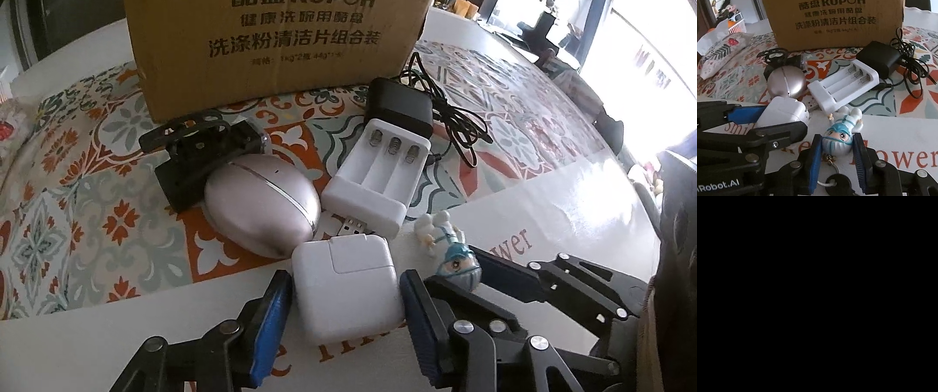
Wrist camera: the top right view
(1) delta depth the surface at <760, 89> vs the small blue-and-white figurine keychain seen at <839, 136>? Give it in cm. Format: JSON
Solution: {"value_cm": 11.4}
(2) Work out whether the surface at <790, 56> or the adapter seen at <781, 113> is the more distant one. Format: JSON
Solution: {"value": "surface at <790, 56>"}
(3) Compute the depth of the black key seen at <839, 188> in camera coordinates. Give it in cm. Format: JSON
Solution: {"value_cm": 9.6}
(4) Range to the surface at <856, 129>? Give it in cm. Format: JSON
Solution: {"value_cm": 11.4}
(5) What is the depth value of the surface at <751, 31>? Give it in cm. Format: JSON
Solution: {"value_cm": 55.2}
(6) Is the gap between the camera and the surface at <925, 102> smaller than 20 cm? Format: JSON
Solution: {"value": true}
